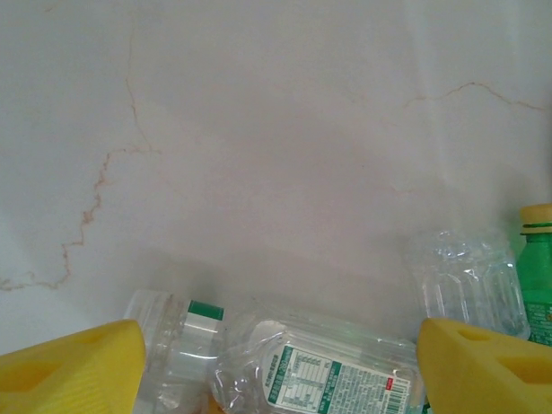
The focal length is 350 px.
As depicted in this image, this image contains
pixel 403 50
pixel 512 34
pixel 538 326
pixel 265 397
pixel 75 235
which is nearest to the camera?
pixel 265 397

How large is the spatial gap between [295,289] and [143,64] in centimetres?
17.4

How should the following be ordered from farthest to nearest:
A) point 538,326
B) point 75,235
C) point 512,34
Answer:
point 512,34 → point 538,326 → point 75,235

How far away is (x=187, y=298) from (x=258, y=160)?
0.099 metres

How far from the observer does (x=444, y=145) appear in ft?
0.868

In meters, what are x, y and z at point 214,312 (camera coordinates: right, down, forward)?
(-0.032, 0.055, 0.183)

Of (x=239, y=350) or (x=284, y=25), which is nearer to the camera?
(x=239, y=350)

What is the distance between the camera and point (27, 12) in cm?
20.9

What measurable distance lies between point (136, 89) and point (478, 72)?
0.839ft

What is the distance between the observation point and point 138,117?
21.8 cm

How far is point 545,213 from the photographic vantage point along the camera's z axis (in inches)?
9.42

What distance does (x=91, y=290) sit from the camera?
0.677 feet

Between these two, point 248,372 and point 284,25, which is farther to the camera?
point 284,25

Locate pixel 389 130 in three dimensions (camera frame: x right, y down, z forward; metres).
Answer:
(0.083, -0.055, 0.255)

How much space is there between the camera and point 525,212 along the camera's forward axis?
25.0cm

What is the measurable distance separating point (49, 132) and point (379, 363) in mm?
226

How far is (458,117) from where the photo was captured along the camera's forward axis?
10.59 inches

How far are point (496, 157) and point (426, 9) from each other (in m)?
0.127

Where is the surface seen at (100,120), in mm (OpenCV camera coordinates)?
(-107, -53, 213)

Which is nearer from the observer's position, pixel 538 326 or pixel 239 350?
pixel 239 350

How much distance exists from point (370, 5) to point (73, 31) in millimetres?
204

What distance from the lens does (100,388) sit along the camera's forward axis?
2.91 inches

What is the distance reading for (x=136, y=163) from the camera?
0.710 feet
